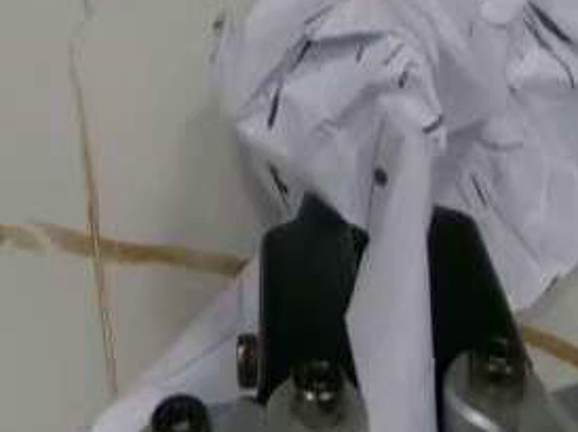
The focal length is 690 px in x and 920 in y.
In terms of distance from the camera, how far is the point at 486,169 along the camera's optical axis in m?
0.149

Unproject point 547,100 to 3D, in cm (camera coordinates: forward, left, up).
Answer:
(15.1, -5.8, 1.9)

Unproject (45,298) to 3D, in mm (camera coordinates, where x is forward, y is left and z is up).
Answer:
(139, 50, -12)

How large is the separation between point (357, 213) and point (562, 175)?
59 mm

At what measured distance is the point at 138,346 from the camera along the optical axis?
13.5 centimetres

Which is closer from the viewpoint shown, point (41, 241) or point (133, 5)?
point (41, 241)

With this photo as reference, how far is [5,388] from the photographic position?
0.127 m

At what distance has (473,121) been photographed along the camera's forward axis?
14.4 centimetres

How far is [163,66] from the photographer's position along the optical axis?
185 mm

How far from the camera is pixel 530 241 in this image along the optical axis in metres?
0.149

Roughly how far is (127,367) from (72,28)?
0.089 meters

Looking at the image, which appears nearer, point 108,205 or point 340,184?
point 340,184

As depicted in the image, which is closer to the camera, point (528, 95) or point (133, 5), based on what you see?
point (528, 95)

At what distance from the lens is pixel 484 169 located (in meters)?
0.148

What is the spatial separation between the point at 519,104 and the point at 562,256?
0.088ft

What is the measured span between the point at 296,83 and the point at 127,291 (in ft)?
0.157

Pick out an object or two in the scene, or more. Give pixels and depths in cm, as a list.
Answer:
- crumpled white tissue (456,64): 13.8 cm

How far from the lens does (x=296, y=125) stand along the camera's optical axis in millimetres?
128
